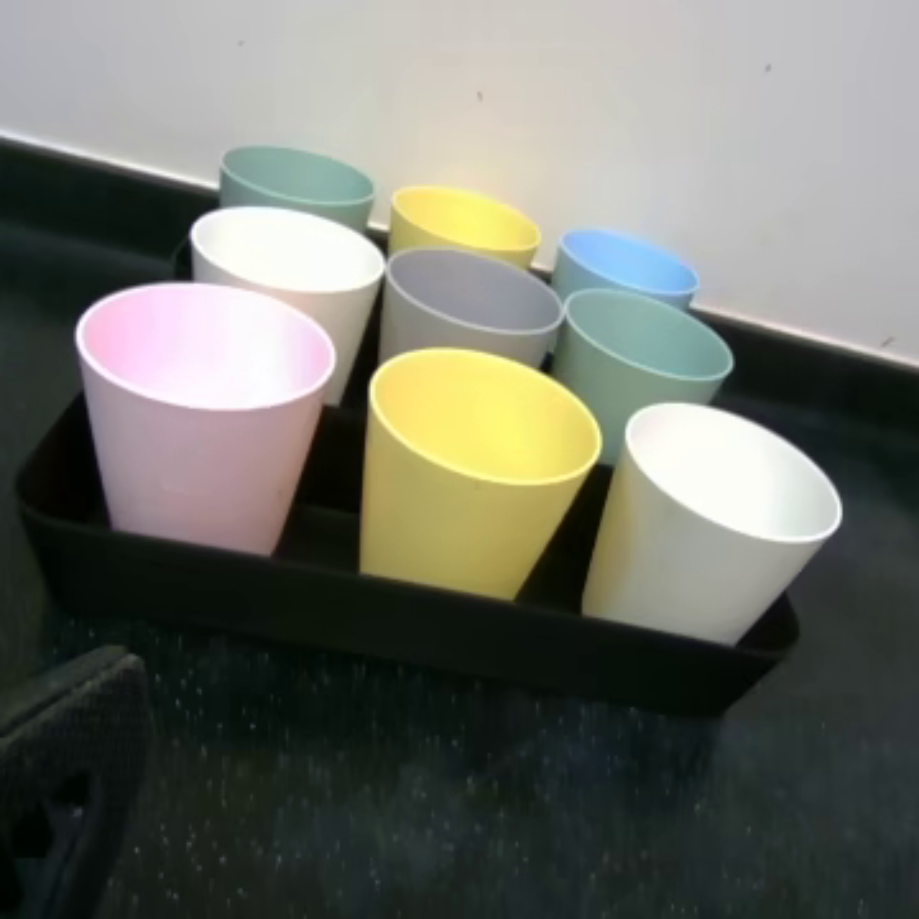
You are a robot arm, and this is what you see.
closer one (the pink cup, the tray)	pink cup
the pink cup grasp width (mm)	71
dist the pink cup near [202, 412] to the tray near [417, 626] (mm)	108
